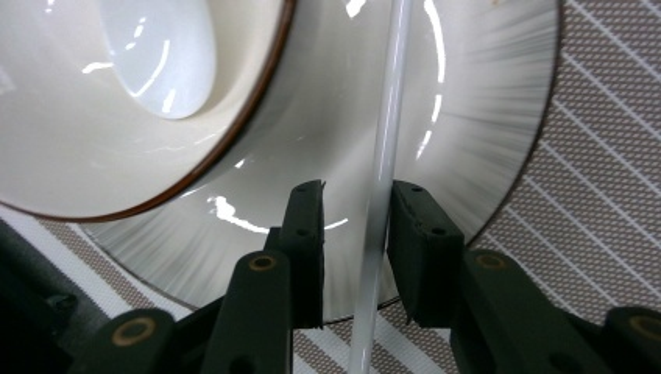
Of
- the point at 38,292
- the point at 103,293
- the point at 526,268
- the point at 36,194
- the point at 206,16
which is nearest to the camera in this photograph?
the point at 36,194

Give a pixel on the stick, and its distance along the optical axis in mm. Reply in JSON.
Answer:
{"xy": [385, 156], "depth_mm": 96}

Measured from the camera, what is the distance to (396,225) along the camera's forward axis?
9.1 cm

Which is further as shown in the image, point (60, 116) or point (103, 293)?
point (103, 293)

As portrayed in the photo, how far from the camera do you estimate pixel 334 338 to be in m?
0.16

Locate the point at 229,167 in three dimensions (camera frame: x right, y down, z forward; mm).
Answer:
(-41, -8, 141)

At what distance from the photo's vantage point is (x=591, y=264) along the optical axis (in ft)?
0.42

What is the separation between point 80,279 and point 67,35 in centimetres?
13.1

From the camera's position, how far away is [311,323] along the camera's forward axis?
2.94 inches

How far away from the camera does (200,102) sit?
0.12m

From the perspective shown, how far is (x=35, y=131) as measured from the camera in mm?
99

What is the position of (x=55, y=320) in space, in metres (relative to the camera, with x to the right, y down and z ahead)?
(-0.849, 0.416, 1.038)

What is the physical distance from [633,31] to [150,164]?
0.535 ft

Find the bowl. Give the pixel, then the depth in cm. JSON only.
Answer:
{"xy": [117, 117], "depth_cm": 11.8}

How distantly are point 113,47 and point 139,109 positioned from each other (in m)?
0.02

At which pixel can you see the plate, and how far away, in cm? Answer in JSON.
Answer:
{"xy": [485, 117], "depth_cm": 10.9}

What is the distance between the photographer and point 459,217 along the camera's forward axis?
11.0cm

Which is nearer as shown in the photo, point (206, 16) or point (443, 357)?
point (206, 16)

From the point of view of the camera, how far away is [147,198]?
74mm

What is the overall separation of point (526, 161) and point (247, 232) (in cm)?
10.8
